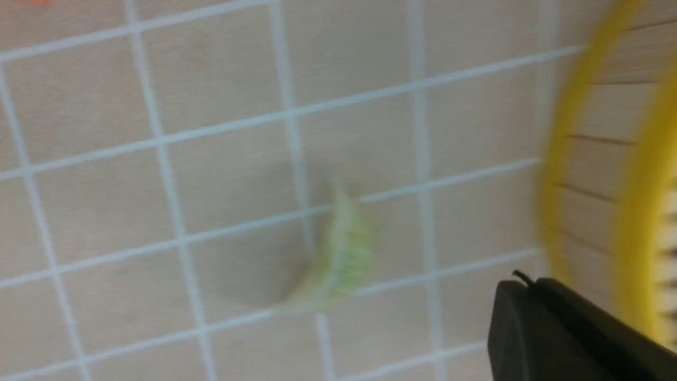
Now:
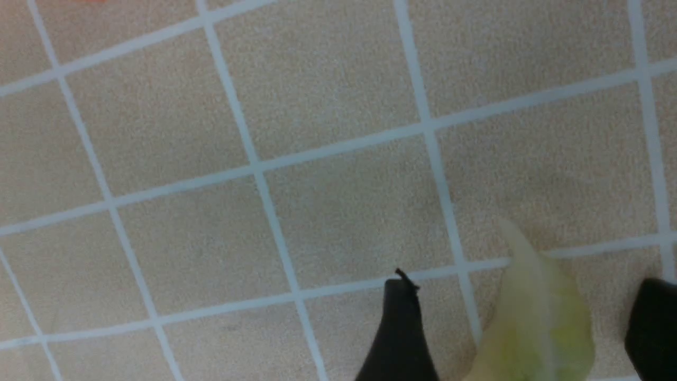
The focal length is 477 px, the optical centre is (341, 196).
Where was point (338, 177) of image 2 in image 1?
[216, 148]
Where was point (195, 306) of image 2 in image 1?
[94, 254]
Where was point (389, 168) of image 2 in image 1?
[252, 142]
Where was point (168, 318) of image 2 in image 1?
[69, 266]
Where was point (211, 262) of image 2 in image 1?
[111, 216]
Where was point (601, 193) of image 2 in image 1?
[385, 160]
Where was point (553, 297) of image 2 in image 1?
[360, 228]
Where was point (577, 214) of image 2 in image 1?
[372, 173]
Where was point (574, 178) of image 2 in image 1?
[370, 150]
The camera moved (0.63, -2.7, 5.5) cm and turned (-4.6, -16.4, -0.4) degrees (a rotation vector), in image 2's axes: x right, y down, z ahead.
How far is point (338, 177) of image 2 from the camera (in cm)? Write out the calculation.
Match in image 1: (216, 148)
Lens distortion: small
Corrected for the turn = (216, 148) rotated by (4.6, 16.4, 0.4) degrees = (355, 110)
Shift in y = 110 - 177 = -67 px
Pixels from centre = 110 - 196 = -86 px
Depth = (focal length · move down - pixels from centre · move ahead) / shift = (477 · (-2.7) - (-86) · 5.5) / (-67) = (-1287.9 - (-473)) / (-67) = -814.9 / (-67) = 12.2 cm
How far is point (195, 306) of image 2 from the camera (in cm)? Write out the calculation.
Match in image 1: (94, 254)
Lens distortion: small
Corrected for the turn = (94, 254) rotated by (4.6, 16.4, 0.4) degrees = (249, 210)
Shift in y = 210 - 306 = -96 px
Pixels from centre = 210 - 196 = 14 px
Depth = (focal length · move down - pixels from centre · move ahead) / shift = (477 · (-2.7) - 14 · 5.5) / (-96) = (-1287.9 - 77) / (-96) = -1364.9 / (-96) = 14.2 cm
